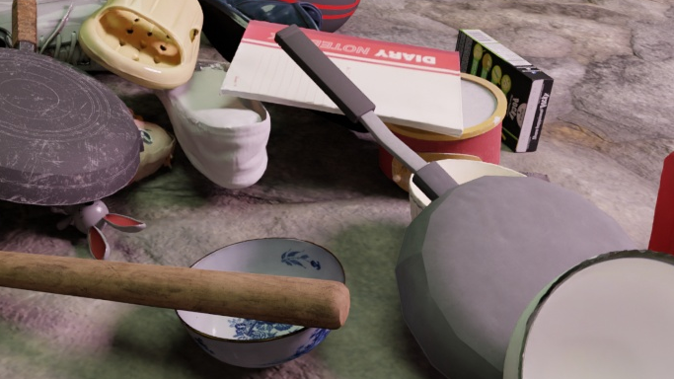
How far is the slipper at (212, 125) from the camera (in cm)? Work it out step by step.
Edges: (192, 75), (259, 179)
Real span across the view ≈ 11.8 cm
Apparent span = √((259 − 192)² + (179 − 75)²) = 124 px
Focal length ≈ 910 px
Distance from the camera = focal length × real span ÷ apparent span = 910 × 11.8 ÷ 124 = 86.6 cm
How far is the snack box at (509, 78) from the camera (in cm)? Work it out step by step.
Edges: (464, 29), (536, 151)
Real span across the view ≈ 15.2 cm
Apparent span = √((536 − 464)² + (151 − 29)²) = 142 px
Distance from the camera = focal length × real span ÷ apparent span = 910 × 15.2 ÷ 142 = 97.4 cm
